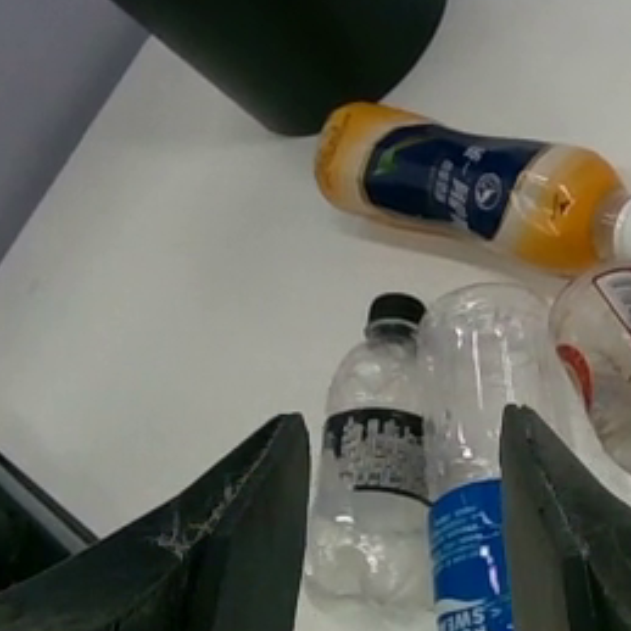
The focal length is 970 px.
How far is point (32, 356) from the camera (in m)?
0.724
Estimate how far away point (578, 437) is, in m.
0.434
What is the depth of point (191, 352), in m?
0.621
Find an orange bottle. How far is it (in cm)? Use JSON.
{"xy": [549, 205], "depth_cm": 44.0}
